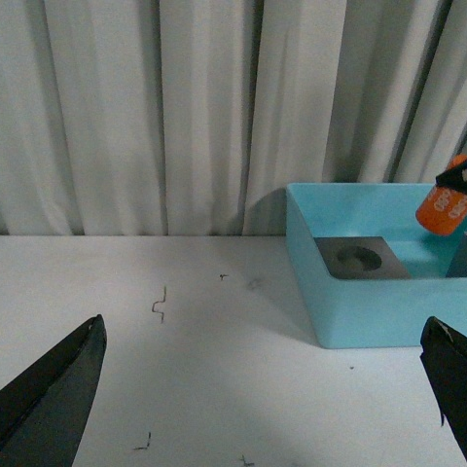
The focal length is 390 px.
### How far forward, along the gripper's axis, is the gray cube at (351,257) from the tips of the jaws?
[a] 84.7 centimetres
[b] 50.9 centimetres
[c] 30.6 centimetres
c

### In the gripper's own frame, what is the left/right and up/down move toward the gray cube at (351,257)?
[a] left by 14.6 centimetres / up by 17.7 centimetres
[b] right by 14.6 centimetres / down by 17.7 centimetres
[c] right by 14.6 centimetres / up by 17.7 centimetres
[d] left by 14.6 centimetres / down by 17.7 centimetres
b

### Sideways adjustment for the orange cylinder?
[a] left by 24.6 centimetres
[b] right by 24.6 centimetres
b

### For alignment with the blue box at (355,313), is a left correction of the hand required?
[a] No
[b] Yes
a

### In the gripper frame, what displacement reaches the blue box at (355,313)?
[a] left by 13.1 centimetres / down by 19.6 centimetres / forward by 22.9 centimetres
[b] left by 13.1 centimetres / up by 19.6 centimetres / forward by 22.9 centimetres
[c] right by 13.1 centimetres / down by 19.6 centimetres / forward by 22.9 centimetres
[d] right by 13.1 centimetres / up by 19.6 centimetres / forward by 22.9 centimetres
c

